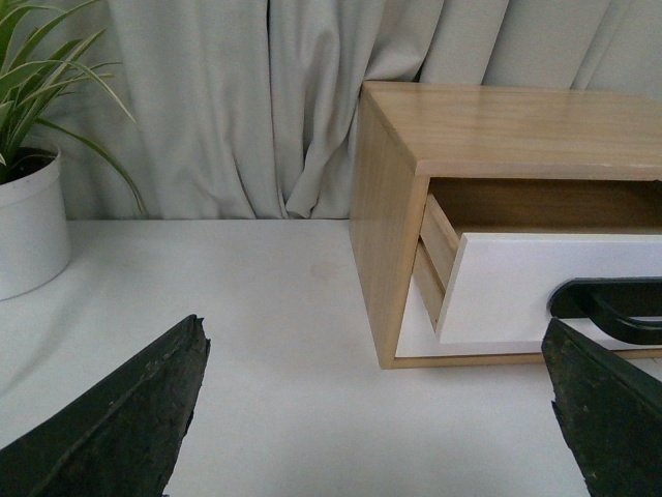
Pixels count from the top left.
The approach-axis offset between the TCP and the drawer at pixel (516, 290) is 11.3 cm.
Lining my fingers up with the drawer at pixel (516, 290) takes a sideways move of 9.5 cm right.
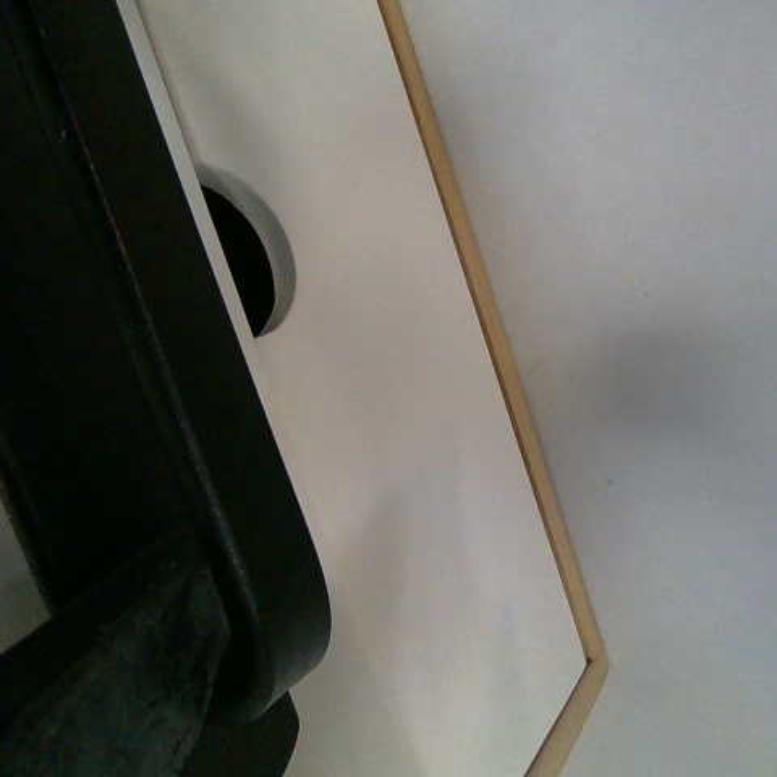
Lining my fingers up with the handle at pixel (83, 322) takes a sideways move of 5.7 cm left.
